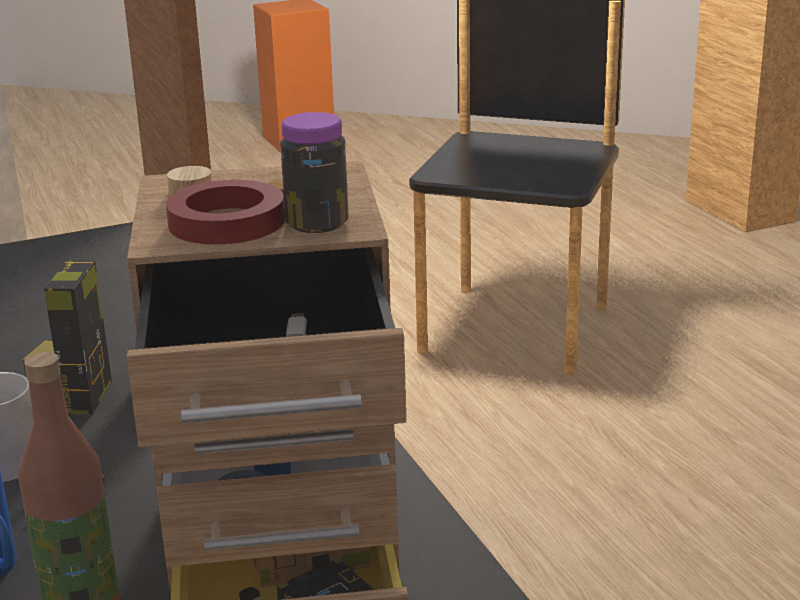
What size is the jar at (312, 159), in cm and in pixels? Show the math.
Actual size ≈ 11.3 cm
Edge pixels: (311, 112), (316, 232)
Size in the image = √((316 − 311)² + (232 − 112)²) = 120 px
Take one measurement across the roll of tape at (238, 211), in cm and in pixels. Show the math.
Actual size ≈ 10.9 cm
Edge pixels: (167, 216), (283, 208)
Size in the image = √((283 − 167)² + (216 − 208)²) = 116 px
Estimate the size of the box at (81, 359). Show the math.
Actual size ≈ 20.4 cm
Edge pixels: (67, 261), (89, 414)
Size in the image = √((89 − 67)² + (414 − 261)²) = 155 px
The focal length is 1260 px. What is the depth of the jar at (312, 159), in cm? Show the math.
Distance = focal length × actual size ÷ size in the image = 1260 × 11.3 ÷ 120 = 118.7 cm
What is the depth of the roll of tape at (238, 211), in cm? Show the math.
Distance = focal length × actual size ÷ size in the image = 1260 × 10.9 ÷ 116 = 118.4 cm
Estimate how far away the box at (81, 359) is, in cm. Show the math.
Distance = focal length × actual size ÷ size in the image = 1260 × 20.4 ÷ 155 = 165.8 cm
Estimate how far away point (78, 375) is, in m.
1.641
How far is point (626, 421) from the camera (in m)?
2.853
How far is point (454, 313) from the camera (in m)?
3.387
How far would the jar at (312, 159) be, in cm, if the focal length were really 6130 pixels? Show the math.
Distance = focal length × actual size ÷ size in the image = 6130 × 11.3 ÷ 120 = 577.2 cm
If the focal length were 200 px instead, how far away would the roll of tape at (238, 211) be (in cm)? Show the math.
Distance = focal length × actual size ÷ size in the image = 200 × 10.9 ÷ 116 = 18.8 cm
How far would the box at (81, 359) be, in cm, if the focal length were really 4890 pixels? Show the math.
Distance = focal length × actual size ÷ size in the image = 4890 × 20.4 ÷ 155 = 643.6 cm
